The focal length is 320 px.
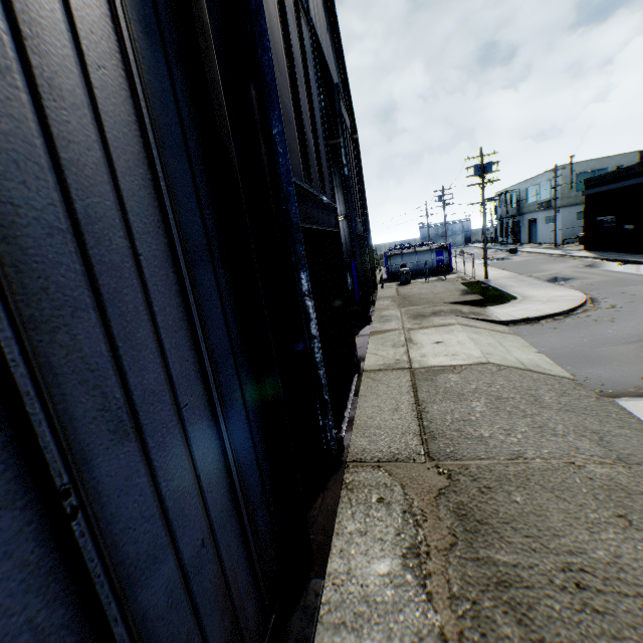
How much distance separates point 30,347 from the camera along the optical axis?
1.41 m

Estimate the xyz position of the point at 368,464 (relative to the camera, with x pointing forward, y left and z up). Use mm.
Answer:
(5906, -858, -2630)

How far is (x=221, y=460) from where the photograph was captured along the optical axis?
2.74 meters

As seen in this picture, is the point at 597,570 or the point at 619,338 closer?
the point at 597,570

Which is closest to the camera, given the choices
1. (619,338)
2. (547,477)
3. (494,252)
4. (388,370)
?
(547,477)

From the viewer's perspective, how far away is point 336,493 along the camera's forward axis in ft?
17.3

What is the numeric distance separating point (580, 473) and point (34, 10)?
7453mm

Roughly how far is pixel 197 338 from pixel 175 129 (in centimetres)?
170

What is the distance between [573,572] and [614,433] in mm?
3758

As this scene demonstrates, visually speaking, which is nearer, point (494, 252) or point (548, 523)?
point (548, 523)

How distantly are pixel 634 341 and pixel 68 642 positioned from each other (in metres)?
15.1

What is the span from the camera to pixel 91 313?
67.4 inches

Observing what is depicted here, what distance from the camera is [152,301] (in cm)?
215

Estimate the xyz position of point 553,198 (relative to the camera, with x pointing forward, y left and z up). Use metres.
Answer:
(40.16, -28.93, 15.37)

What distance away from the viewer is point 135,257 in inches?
80.4

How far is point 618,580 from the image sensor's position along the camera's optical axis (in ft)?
11.4

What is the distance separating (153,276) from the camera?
85.9 inches

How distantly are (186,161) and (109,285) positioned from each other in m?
1.43

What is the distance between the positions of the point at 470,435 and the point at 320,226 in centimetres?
515

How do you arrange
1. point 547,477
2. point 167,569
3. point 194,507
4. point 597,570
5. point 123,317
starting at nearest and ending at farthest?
point 123,317 < point 167,569 < point 194,507 < point 597,570 < point 547,477

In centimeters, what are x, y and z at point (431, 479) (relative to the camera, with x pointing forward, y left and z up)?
(531, -182, -261)

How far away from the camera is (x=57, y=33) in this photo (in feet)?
5.55

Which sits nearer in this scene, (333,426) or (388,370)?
(333,426)
